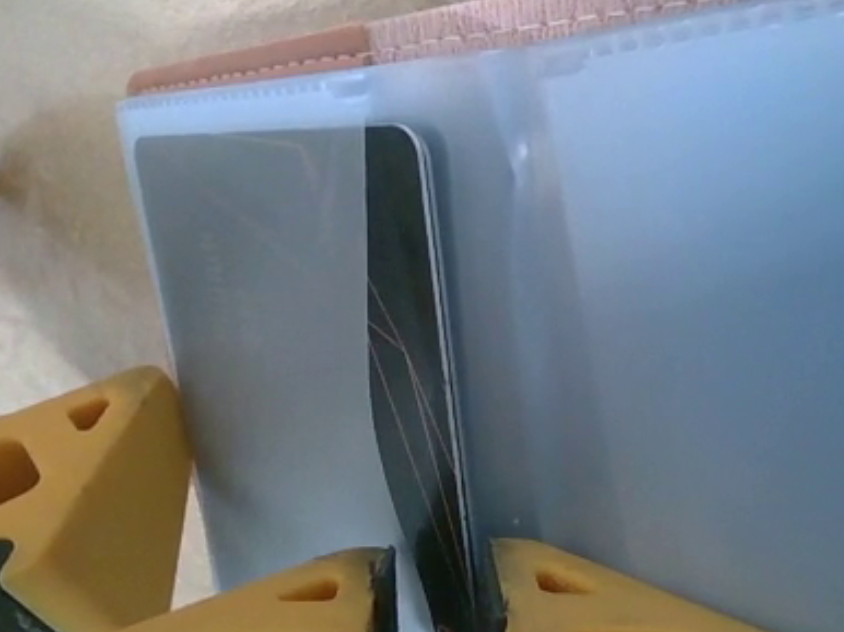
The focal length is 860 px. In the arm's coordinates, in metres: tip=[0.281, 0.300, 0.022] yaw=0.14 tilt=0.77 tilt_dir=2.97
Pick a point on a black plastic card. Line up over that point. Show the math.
Black plastic card: pixel (407, 344)
Where the gripper would land: (467, 564)
Error right in the picture ≈ -0.008 m
Error up in the picture ≈ 0.024 m
Picture right, in the arm's axes = (cos(yaw), sin(yaw)) = (cos(0.14), sin(0.14)) = (0.990, 0.140)
Picture up, in the arm's axes = (-sin(yaw), cos(yaw)) = (-0.140, 0.990)
Move = error right × picture right + error up × picture up = -0.008 × (0.990, 0.140) + 0.024 × (-0.140, 0.990) = (-0.011, 0.023) m
Goal = tip + move = (0.281, 0.300) + (-0.011, 0.023) = (0.270, 0.323) m
Distance to move = √((-0.011)² + 0.023²) = 0.025 m
Lined up already (within 0.02 m)? 0.025 ≥ 0.02, so no
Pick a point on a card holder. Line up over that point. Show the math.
Card holder: pixel (790, 320)
Where the gripper would land: (467, 564)
Error right in the picture ≈ 0.033 m
Error up in the picture ≈ 0.036 m
Picture right, in the arm's axes = (cos(yaw), sin(yaw)) = (cos(0.14), sin(0.14)) = (0.990, 0.140)
Picture up, in the arm's axes = (-sin(yaw), cos(yaw)) = (-0.140, 0.990)
Move = error right × picture right + error up × picture up = 0.033 × (0.990, 0.140) + 0.036 × (-0.140, 0.990) = (0.028, 0.040) m
Goal = tip + move = (0.281, 0.300) + (0.028, 0.040) = (0.309, 0.340) m
Distance to move = √(0.028² + 0.040²) = 0.049 m
Lined up already (within 0.02 m)? 0.049 ≥ 0.02, so no
